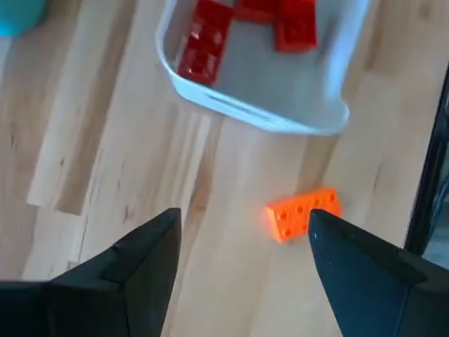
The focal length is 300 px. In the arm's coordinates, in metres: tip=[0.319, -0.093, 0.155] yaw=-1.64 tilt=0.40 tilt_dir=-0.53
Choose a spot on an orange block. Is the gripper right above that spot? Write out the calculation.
Orange block: at (288, 212)
Where the gripper would land: (201, 193)
Error right in the picture ≈ 0.078 m
Error up in the picture ≈ -0.018 m
Picture right, in the arm's axes = (cos(yaw), sin(yaw)) = (cos(-1.64), sin(-1.64)) = (-0.069, -0.998)
Picture up, in the arm's axes = (-sin(yaw), cos(yaw)) = (0.998, -0.069)
Move = error right · picture right + error up · picture up = 0.078 · (-0.069, -0.998) + (-0.018) · (0.998, -0.069) = (-0.023, -0.077) m
Target = tip + move = (0.319, -0.093) + (-0.023, -0.077) = (0.296, -0.170) m
Length of the move = √((-0.023)² + (-0.077)²) = 0.080 m
Lined up (within 0.02 m)? 0.080 ≥ 0.02, so no
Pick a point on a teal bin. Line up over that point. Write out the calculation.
Teal bin: at (6, 18)
Where the gripper would land: (201, 193)
Error right in the picture ≈ -0.135 m
Error up in the picture ≈ 0.120 m
Picture right, in the arm's axes = (cos(yaw), sin(yaw)) = (cos(-1.64), sin(-1.64)) = (-0.069, -0.998)
Picture up, in the arm's axes = (-sin(yaw), cos(yaw)) = (0.998, -0.069)
Move = error right · picture right + error up · picture up = -0.135 · (-0.069, -0.998) + 0.120 · (0.998, -0.069) = (0.129, 0.126) m
Target = tip + move = (0.319, -0.093) + (0.129, 0.126) = (0.448, 0.033) m
Length of the move = √(0.129² + 0.126²) = 0.180 m
Lined up already (within 0.02 m)? 0.180 ≥ 0.02, so no
